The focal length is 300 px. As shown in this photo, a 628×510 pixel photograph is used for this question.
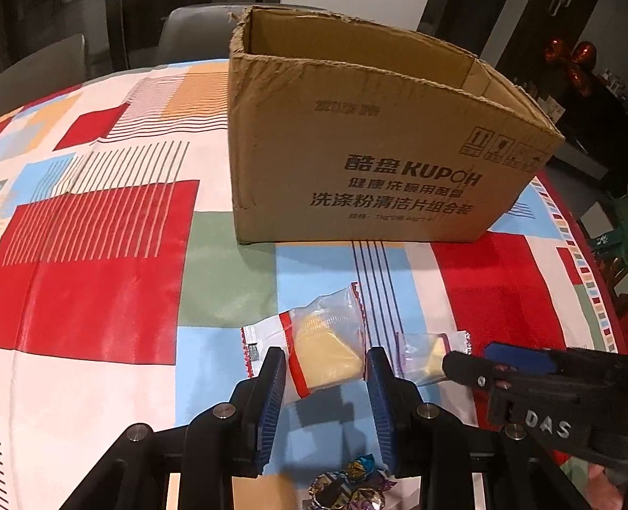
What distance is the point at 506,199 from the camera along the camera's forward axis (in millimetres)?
210

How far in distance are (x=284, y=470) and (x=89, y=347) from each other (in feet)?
0.53

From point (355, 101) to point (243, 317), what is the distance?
0.15 metres

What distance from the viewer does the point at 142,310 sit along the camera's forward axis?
0.19 m

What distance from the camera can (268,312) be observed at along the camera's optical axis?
0.20 m

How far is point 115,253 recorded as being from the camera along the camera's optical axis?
20.8cm

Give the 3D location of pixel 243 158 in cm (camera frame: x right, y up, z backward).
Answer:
(-4.0, 5.4, -15.7)

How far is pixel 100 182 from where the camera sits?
0.813 feet

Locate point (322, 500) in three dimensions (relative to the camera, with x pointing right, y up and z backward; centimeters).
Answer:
(0.3, -13.6, -12.4)

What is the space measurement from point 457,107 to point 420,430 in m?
0.15

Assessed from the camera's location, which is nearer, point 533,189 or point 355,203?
point 355,203

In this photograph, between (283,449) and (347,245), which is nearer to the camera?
(283,449)

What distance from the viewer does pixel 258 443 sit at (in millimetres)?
66

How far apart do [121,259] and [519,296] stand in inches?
14.56

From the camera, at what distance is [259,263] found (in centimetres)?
22.3

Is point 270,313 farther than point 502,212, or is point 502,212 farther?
point 502,212

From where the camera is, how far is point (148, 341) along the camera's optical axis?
0.17m

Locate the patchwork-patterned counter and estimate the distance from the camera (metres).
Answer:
(88,266), 0.196 metres
